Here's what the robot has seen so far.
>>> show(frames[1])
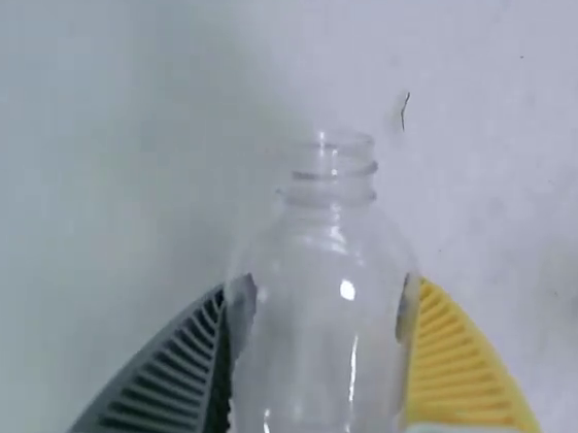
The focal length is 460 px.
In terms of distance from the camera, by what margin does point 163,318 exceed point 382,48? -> 0.039 metres.
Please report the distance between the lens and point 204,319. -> 0.110 metres.
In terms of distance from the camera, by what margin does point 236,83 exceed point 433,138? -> 0.031 metres.
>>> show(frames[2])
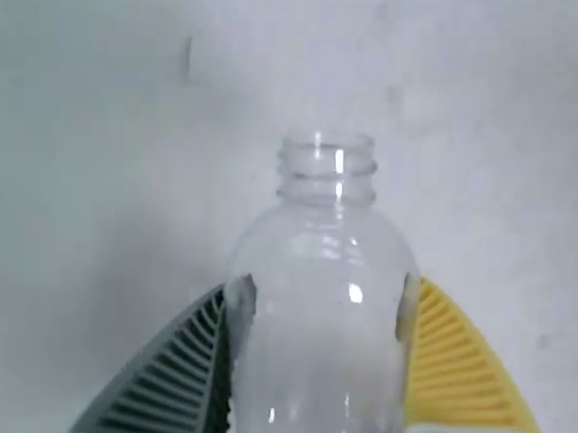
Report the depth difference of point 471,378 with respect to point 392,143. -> -0.085 metres.
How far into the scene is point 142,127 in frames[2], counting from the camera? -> 0.209 metres.
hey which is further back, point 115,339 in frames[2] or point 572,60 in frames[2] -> Point 115,339 in frames[2].
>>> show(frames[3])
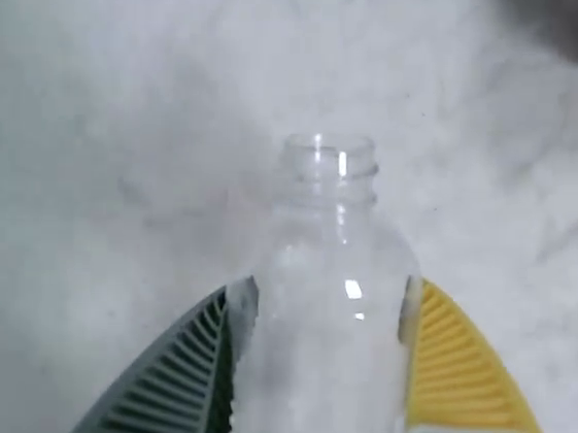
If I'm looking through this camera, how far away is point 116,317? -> 0.171 metres.
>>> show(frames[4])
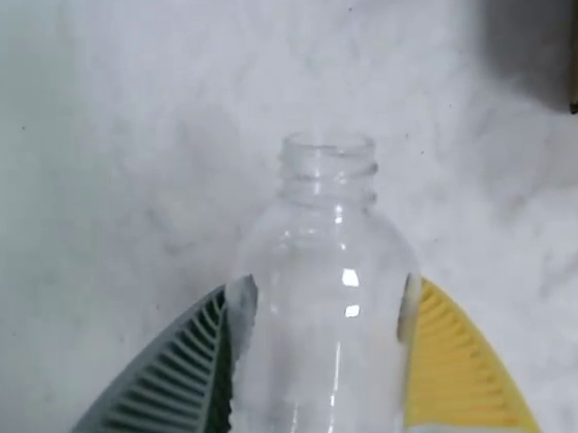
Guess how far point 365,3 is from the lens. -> 0.173 metres.
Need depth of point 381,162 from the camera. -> 0.166 metres.
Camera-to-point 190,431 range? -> 0.101 metres.
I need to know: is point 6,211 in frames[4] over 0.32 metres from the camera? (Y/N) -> N.
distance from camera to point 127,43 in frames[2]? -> 0.203 metres.
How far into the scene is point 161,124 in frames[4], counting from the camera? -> 0.181 metres.
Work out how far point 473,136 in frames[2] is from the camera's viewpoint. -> 0.187 metres.
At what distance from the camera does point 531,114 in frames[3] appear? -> 0.145 metres.
